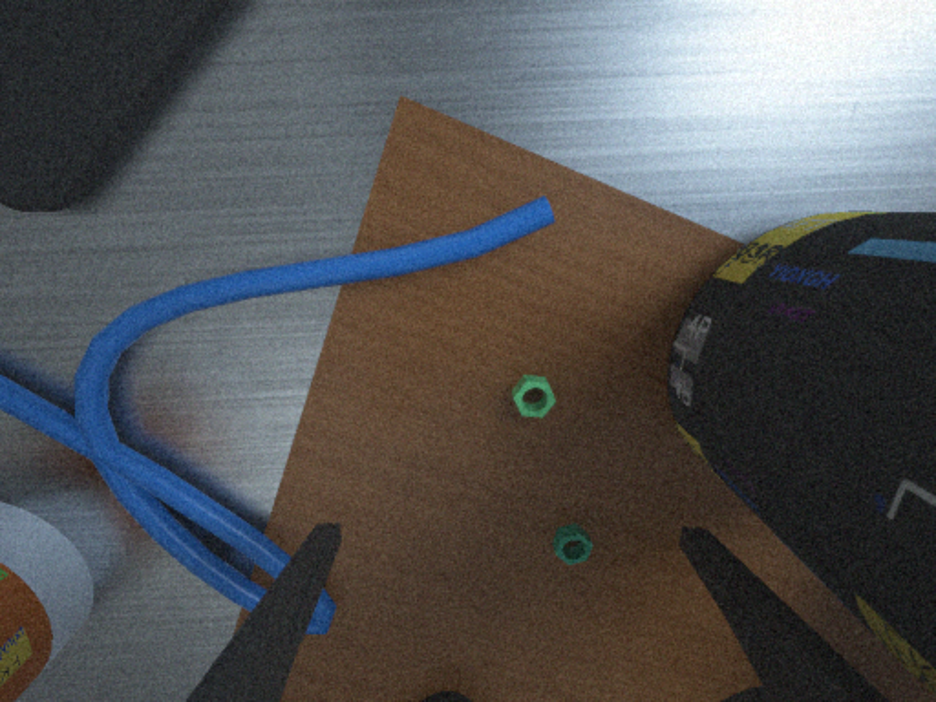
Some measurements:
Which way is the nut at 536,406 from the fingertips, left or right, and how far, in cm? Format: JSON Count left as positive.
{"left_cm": -0.9}
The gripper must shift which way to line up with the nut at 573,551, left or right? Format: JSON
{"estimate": "right"}
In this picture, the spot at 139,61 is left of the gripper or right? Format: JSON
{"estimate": "left"}
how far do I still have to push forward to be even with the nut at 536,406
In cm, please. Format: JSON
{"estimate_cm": 2.7}
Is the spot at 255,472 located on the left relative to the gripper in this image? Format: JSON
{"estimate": true}
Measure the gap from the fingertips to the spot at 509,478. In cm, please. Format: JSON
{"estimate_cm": 3.0}
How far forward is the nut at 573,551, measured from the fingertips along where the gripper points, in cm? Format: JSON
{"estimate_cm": 2.8}
